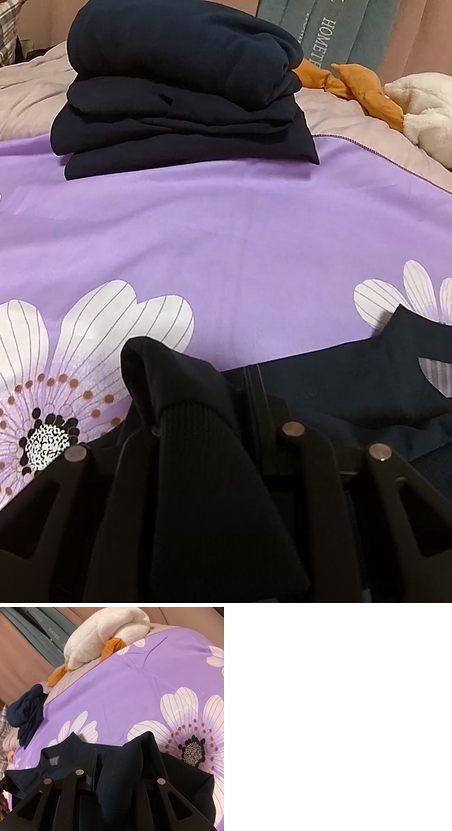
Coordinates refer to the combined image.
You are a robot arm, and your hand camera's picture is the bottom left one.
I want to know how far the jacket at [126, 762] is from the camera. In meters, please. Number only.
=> 0.08
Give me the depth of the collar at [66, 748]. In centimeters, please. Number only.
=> 21
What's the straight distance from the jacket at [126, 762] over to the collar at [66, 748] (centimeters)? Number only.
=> 18
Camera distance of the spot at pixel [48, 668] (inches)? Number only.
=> 34
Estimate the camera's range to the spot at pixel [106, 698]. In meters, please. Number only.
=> 0.28
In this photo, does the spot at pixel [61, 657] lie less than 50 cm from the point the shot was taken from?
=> No
